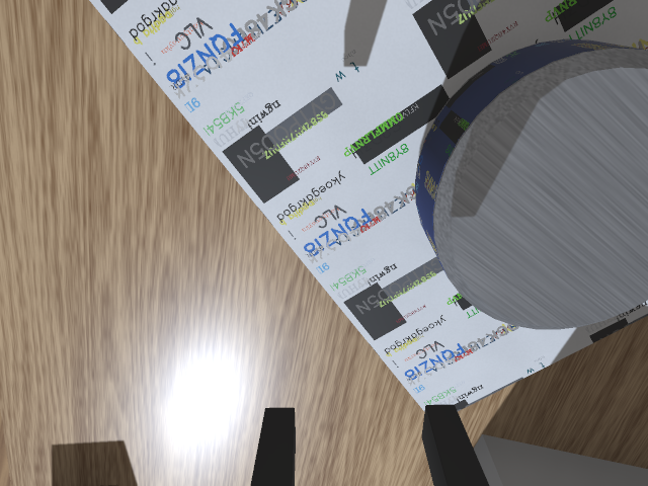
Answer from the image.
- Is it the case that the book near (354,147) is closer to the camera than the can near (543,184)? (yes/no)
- no
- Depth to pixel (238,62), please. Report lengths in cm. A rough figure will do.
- 15 centimetres
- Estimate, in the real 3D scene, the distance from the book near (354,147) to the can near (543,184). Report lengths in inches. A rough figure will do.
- 2 inches
